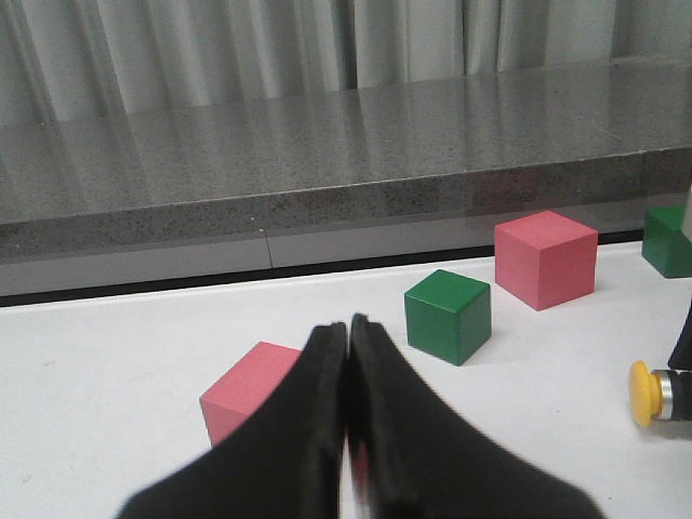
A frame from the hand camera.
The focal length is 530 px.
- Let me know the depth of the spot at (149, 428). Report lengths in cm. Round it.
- about 38 cm
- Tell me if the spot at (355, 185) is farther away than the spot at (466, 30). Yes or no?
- no
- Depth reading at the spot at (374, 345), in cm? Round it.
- about 10 cm
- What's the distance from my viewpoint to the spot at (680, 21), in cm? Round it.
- about 102 cm
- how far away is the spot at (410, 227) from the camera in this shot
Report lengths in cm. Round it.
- about 54 cm
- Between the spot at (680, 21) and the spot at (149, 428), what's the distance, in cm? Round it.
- about 114 cm
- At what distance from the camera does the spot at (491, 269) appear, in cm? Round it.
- about 52 cm
